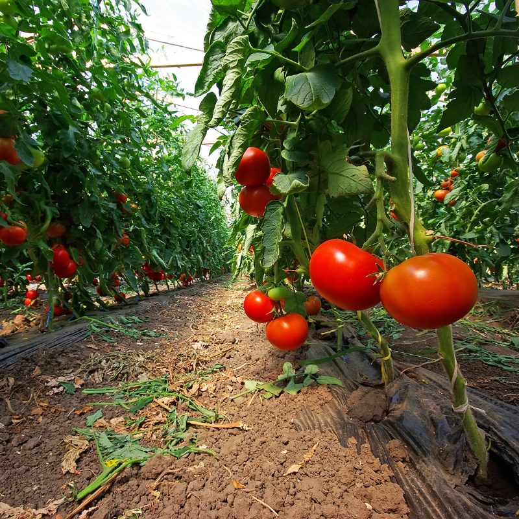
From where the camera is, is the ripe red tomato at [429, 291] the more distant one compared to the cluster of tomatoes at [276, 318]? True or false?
false

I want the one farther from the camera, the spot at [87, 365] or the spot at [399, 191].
Measured from the camera, the farther of the spot at [87, 365] and the spot at [399, 191] is the spot at [87, 365].

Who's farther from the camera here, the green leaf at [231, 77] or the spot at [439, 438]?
Comparing the spot at [439, 438] and the green leaf at [231, 77], the more distant object is the spot at [439, 438].

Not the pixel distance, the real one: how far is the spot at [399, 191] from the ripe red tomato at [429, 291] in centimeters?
Going straight from the spot at [399, 191] to the ripe red tomato at [429, 291] covers 11.9 cm.

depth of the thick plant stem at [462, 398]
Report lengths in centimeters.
The distance from the camera to the thick plant stem at [462, 398] is 41.7 cm.

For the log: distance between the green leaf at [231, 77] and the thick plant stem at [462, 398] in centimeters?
Taking depth into account, the green leaf at [231, 77] and the thick plant stem at [462, 398] are 46.4 cm apart.

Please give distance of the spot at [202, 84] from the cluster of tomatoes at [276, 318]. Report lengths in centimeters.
Measured in 3D, the distance from the spot at [202, 84] to the cluster of tomatoes at [276, 318] is 42.7 cm.

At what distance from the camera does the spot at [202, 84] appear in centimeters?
The estimated depth of the spot at [202, 84] from the camera is 40.5 cm.

